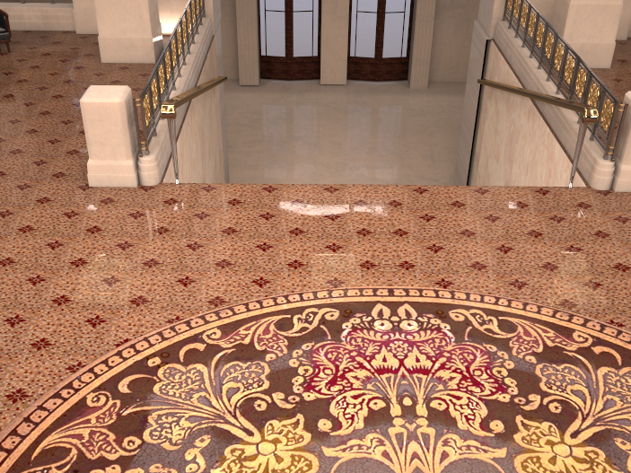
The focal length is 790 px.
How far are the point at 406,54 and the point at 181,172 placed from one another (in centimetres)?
1182

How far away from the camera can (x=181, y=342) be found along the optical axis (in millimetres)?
5344

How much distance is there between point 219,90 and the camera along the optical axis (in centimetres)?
1256

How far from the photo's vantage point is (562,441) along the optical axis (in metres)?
4.53

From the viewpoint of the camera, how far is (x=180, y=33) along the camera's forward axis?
955cm

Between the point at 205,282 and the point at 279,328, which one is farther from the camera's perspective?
the point at 205,282

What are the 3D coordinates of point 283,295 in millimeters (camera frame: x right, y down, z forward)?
(-241, 440, 5874)

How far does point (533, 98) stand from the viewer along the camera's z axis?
874 centimetres

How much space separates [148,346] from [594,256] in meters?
3.62

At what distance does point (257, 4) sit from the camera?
60.6 ft

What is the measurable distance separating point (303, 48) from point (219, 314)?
14.5 m

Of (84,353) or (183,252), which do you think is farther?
(183,252)

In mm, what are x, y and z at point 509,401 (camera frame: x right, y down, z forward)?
(1209, 1023, 4837)

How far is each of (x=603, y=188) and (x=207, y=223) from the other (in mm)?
3678

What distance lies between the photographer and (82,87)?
9832mm

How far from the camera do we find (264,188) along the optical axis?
7464 mm

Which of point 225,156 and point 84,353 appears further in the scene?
point 225,156

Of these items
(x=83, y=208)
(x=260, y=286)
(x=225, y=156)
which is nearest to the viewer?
(x=260, y=286)

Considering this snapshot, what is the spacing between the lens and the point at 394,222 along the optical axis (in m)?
6.90

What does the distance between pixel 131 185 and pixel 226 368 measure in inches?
115

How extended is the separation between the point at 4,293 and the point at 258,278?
1.88 m

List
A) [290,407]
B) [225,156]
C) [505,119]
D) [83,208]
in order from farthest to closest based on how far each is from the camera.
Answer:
[225,156]
[505,119]
[83,208]
[290,407]

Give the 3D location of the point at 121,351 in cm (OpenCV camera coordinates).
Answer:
(-130, 77, 524)
